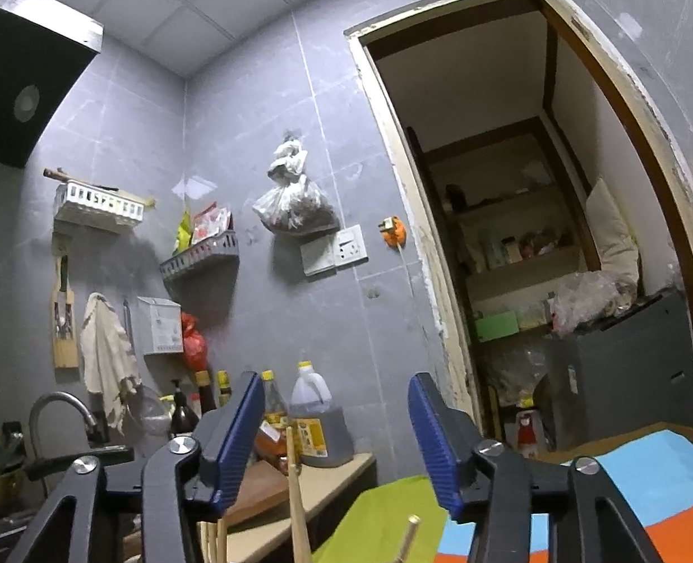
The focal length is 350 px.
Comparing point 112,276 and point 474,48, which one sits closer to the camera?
point 112,276

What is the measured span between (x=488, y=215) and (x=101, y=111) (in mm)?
2022

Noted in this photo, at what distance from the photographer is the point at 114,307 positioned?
0.784 meters

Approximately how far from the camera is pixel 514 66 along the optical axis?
1.520m

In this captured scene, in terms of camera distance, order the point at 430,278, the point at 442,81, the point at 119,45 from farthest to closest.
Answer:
1. the point at 442,81
2. the point at 119,45
3. the point at 430,278

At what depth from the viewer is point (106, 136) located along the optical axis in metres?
0.854

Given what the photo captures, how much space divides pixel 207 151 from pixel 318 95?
0.464m

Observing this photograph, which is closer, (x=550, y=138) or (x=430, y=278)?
(x=430, y=278)

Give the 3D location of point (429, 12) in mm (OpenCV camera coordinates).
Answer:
(281, -880, 852)

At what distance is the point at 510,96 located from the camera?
172.7 cm

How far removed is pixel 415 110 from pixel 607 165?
1151mm

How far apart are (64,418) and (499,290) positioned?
2069mm

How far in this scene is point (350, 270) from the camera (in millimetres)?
838

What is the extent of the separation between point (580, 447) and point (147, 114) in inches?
61.85

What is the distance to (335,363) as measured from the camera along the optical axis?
2.702 feet

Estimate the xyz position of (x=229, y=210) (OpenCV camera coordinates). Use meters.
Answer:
(-0.363, -0.224, 1.014)

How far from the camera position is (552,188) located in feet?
5.694

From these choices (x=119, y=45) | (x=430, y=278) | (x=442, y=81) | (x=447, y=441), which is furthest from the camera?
(x=442, y=81)

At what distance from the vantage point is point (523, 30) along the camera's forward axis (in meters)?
1.240

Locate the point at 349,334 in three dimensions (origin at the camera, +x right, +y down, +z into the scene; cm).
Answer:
(0.6, 12.6, 81.8)

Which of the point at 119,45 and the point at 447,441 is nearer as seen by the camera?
the point at 447,441

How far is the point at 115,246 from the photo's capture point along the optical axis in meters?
0.831

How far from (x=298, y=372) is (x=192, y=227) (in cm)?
55.7
